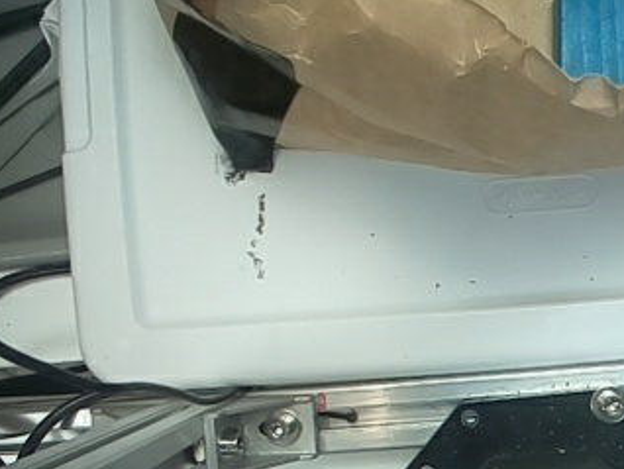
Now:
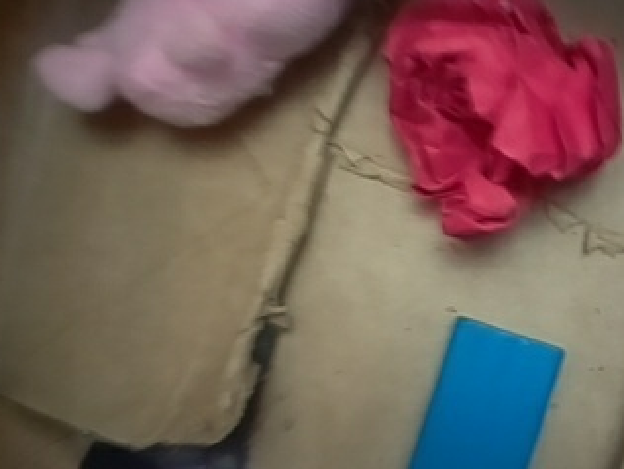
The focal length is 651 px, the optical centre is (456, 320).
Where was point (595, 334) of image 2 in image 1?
out of view
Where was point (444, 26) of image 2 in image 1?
out of view
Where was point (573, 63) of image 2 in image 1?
out of view
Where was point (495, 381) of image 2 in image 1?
[588, 13]
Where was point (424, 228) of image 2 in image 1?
out of view
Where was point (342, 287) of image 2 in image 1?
out of view
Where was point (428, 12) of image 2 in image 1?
out of view
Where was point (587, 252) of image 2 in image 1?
out of view
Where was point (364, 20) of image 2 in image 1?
out of view
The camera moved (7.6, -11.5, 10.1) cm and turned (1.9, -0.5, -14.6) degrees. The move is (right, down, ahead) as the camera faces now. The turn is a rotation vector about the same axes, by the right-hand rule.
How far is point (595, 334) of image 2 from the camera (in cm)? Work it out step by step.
In image 1: out of view, so can't triangulate
Estimated depth ≈ 17.6 cm
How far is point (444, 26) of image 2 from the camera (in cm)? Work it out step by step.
In image 1: out of view, so can't triangulate
Estimated depth ≈ 14.5 cm
